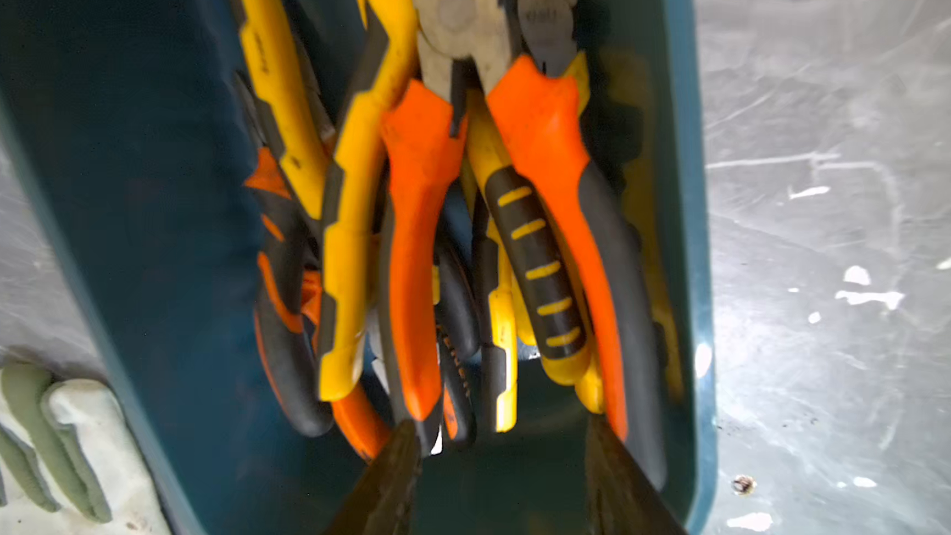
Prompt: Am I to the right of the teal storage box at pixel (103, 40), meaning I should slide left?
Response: Yes.

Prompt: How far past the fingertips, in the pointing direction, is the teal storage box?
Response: 5.8 centimeters.

